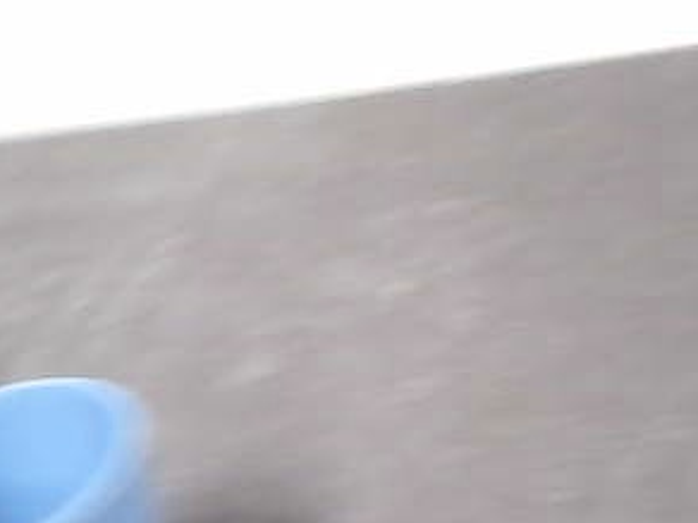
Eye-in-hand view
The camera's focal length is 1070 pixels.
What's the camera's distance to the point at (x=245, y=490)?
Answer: 44 centimetres
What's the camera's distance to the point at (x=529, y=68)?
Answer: 77 centimetres
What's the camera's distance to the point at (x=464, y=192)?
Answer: 63 centimetres
